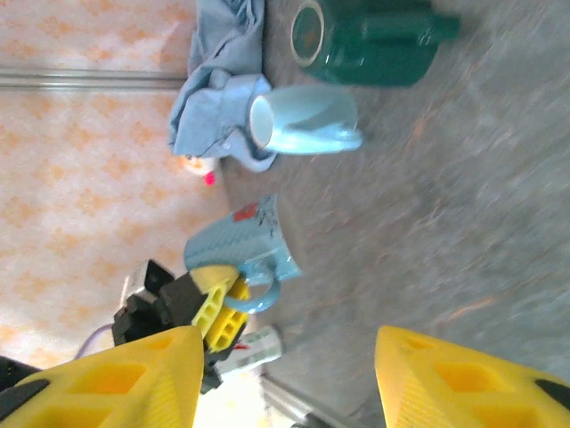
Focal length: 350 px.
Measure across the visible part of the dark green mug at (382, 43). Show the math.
Actual size ≈ 12.9 cm
Edge pixels: (290, 43), (439, 43)
Apparent size = 439 − 290 = 149 px
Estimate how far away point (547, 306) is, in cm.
26.3
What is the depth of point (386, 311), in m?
0.416
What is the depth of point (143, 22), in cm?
62.6
